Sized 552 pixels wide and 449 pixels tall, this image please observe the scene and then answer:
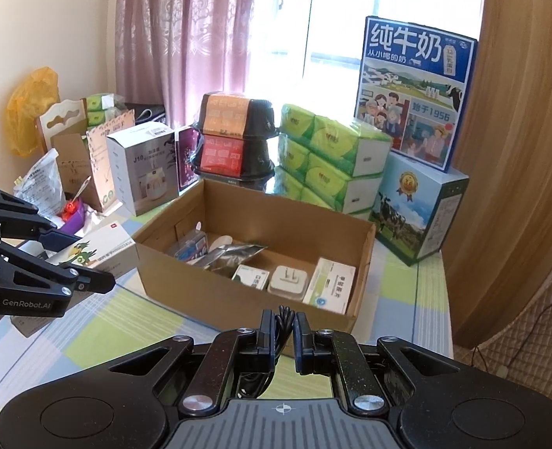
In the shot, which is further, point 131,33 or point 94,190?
point 131,33

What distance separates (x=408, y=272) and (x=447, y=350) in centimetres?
19.6

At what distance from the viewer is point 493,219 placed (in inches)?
24.16

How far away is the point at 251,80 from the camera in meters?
1.42

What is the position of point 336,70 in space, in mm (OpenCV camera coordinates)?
(345, -908, 1515)

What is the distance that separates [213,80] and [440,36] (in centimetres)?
136.8

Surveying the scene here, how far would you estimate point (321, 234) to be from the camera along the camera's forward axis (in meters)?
0.52

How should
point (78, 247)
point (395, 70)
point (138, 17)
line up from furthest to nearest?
1. point (138, 17)
2. point (395, 70)
3. point (78, 247)

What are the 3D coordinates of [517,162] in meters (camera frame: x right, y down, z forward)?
(0.584, -0.167, 0.520)

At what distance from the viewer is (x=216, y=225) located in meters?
0.60

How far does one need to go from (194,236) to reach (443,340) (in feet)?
1.60

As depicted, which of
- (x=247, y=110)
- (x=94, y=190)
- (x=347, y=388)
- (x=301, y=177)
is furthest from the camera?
(x=94, y=190)

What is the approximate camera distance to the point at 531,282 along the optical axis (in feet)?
2.14

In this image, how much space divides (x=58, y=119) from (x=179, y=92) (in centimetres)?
72.2

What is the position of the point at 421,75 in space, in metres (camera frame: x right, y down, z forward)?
(0.268, -0.286, 0.449)

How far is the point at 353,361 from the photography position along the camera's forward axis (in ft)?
0.23

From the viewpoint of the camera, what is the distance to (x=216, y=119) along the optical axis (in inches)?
23.93

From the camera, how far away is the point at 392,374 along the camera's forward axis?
6.9 centimetres

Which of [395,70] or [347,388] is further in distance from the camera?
[395,70]

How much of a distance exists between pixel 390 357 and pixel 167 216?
451 millimetres

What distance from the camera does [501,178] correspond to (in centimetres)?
55.6

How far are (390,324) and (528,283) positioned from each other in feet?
2.11
